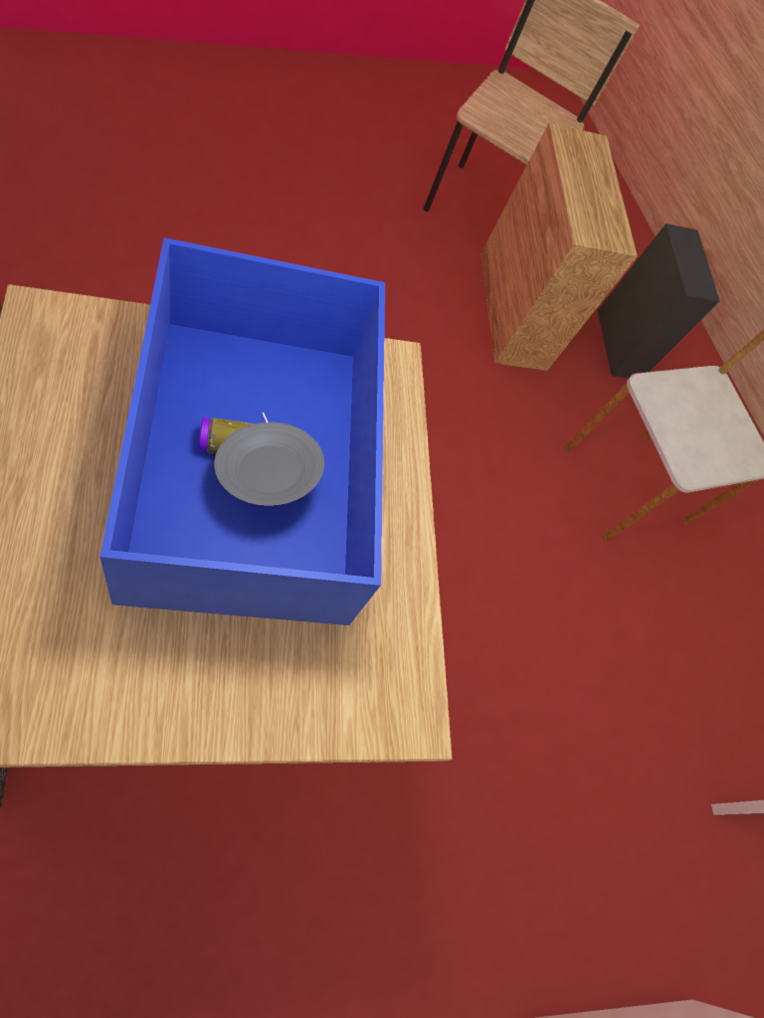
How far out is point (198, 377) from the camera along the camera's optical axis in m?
1.381

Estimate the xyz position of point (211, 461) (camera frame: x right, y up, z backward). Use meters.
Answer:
(-0.318, 0.088, -1.311)

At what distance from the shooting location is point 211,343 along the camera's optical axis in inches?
55.99

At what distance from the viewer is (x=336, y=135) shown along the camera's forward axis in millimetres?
3153

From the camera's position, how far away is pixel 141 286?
253.6 cm

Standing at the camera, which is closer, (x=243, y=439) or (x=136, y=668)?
(x=136, y=668)

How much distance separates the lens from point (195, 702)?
112.9 cm

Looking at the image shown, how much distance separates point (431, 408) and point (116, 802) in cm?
165.5

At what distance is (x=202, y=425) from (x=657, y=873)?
6.253ft

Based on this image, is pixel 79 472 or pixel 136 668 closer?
pixel 136 668

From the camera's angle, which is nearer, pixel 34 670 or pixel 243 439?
pixel 34 670

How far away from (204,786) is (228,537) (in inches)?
38.39

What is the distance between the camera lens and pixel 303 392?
1.431 m

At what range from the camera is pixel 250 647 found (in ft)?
3.898

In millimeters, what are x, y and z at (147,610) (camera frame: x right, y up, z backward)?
(-389, -169, -1170)

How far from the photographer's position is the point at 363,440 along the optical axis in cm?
127.3

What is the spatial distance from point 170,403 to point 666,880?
198.7cm
